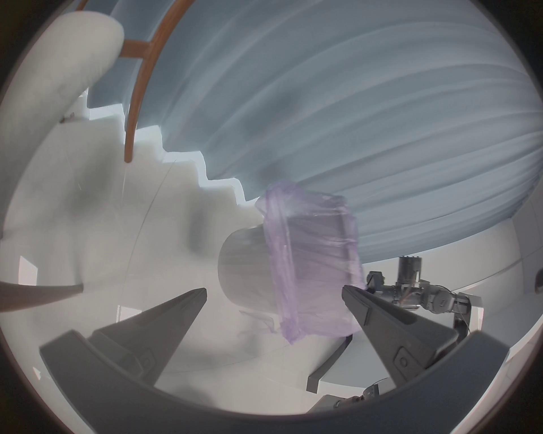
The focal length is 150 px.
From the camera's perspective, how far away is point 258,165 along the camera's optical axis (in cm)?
59.7

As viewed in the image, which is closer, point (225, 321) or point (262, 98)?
point (262, 98)

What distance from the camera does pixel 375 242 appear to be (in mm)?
1060

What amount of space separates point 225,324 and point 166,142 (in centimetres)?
70.9

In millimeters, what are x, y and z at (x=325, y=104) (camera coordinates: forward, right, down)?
(287, 132, -272)

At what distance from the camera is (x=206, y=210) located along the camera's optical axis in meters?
0.568

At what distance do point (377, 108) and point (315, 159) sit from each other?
268 mm

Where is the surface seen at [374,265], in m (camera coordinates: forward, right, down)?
(1.562, 1.295, 0.603)

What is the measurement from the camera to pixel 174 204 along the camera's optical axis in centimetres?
46.4

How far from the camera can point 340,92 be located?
25.6cm

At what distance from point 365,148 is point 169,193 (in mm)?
684

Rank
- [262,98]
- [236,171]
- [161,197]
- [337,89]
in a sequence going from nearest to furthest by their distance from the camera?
[337,89] → [262,98] → [161,197] → [236,171]

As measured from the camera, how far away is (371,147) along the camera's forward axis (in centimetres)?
38.9

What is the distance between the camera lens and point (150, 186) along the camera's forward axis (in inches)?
15.80

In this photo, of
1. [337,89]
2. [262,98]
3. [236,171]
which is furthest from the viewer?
[236,171]

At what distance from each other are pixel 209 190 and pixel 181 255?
29.7cm

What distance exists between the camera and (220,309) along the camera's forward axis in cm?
49.1

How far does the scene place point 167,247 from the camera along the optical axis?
1.353 ft

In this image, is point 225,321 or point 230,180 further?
point 230,180

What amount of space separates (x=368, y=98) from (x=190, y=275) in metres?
0.780

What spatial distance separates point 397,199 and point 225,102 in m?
0.848

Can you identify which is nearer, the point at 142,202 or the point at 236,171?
the point at 142,202

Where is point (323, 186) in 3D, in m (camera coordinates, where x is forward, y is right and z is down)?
(0.634, 0.238, -0.140)
